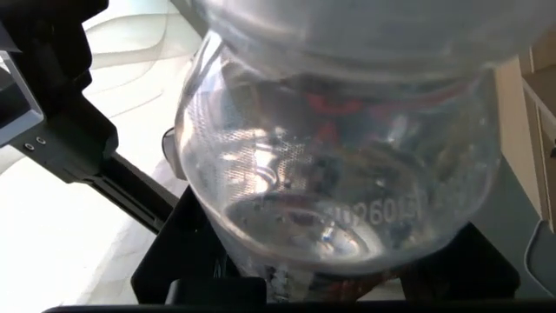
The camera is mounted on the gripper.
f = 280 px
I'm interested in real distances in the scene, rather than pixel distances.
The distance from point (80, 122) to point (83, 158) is 37 mm.
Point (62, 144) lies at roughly 251 mm from the camera.
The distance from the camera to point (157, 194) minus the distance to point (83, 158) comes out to 84 mm.
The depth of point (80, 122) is 249 mm.
